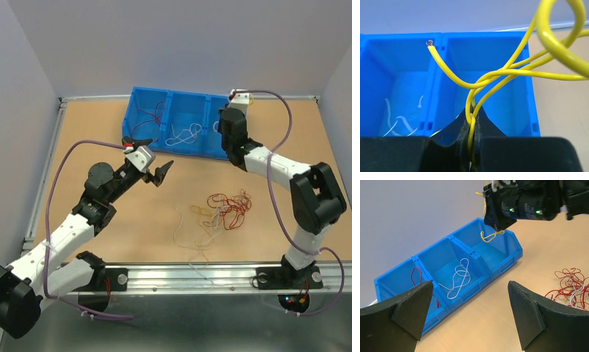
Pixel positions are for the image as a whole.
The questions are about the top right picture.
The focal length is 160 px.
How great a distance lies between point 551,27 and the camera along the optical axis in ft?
1.464

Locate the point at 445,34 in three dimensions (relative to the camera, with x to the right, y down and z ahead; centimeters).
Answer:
(-5.3, -9.3, 29.5)

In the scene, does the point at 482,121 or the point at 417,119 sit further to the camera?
the point at 417,119

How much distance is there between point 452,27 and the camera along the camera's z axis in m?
0.436

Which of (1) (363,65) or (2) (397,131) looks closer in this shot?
(1) (363,65)

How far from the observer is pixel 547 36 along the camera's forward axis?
50 mm

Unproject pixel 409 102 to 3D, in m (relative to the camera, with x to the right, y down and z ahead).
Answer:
(-0.141, 0.037, 0.356)

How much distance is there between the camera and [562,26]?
447 mm

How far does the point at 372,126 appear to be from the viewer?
315mm

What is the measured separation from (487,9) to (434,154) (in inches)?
16.37

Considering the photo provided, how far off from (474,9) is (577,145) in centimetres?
36.8

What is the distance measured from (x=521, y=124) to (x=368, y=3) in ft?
1.328

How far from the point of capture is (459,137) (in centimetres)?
7.6

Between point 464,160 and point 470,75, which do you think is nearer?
point 464,160

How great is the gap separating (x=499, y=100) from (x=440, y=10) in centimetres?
25.4

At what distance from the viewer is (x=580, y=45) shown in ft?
1.330

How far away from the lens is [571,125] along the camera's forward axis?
0.310m
